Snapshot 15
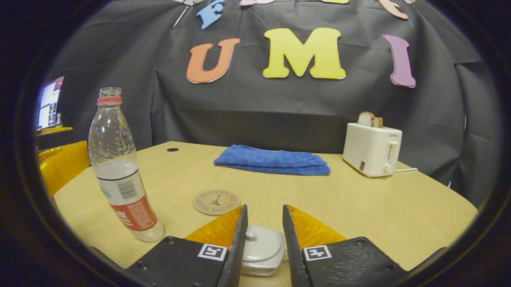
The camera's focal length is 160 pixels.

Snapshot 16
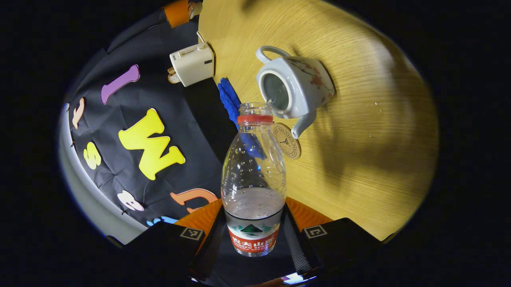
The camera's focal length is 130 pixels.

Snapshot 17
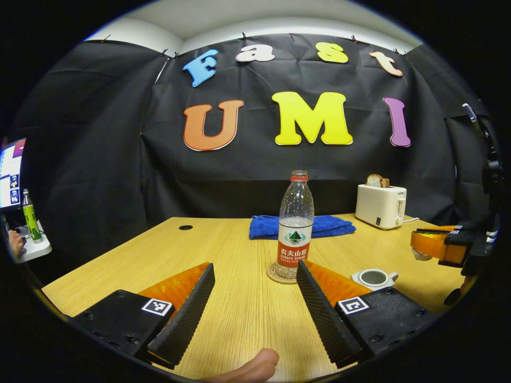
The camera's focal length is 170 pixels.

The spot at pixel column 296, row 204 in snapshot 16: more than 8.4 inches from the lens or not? nope
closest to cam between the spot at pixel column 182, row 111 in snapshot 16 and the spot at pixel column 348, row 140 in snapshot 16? the spot at pixel column 348, row 140 in snapshot 16
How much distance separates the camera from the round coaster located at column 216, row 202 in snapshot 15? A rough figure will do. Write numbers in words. eleven inches
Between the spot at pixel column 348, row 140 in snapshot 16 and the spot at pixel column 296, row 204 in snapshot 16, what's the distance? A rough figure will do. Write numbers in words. four inches
